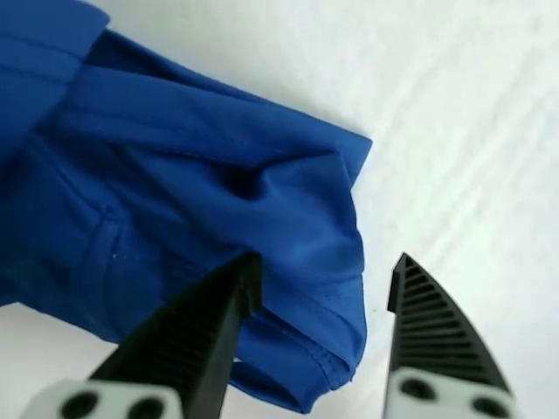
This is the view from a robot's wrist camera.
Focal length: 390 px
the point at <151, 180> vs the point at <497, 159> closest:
The point at <151, 180>
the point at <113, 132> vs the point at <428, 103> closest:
The point at <113, 132>
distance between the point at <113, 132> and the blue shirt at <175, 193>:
2 centimeters
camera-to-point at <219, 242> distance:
12 centimeters
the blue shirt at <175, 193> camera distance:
11 centimeters
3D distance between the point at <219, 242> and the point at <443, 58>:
9 centimeters
